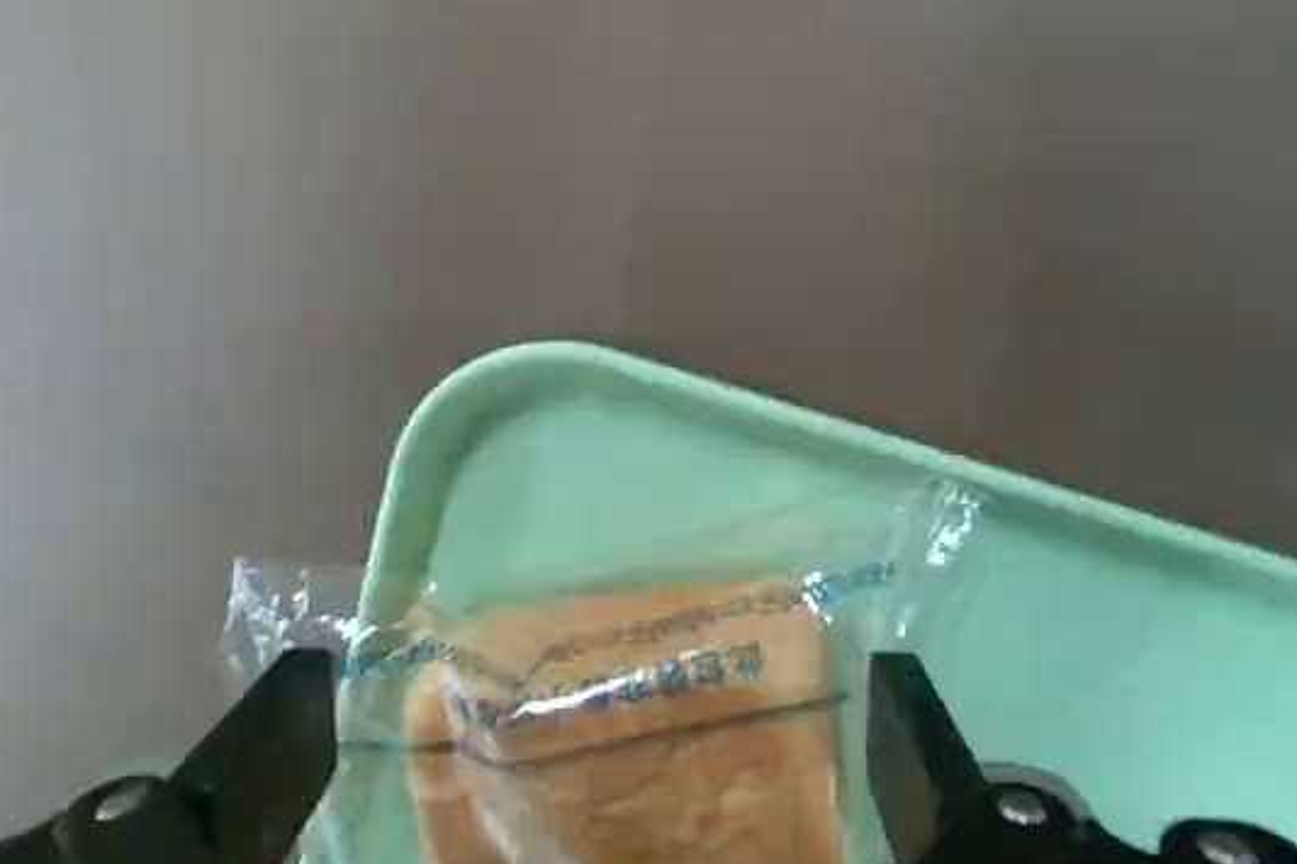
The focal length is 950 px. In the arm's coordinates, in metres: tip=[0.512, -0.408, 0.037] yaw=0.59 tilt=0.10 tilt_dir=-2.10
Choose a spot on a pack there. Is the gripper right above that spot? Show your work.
Pack there: at (616, 741)
Spot straight below the gripper: (630, 594)
Error right in the picture: about -0.001 m
Error up in the picture: about -0.023 m
Picture right, in the arm's axes = (cos(yaw), sin(yaw)) = (cos(0.59), sin(0.59)) = (0.831, 0.556)
Picture up, in the arm's axes = (-sin(yaw), cos(yaw)) = (-0.556, 0.831)
Move = error right * picture right + error up * picture up = -0.001 * (0.831, 0.556) + (-0.023) * (-0.556, 0.831) = (0.012, -0.020) m
Target = tip + move = (0.512, -0.408) + (0.012, -0.020) = (0.524, -0.428) m
Length of the move = sqrt(0.012^2 + (-0.020)^2) = 0.023 m
Lined up (within 0.02 m)? 0.023 >= 0.02, so no
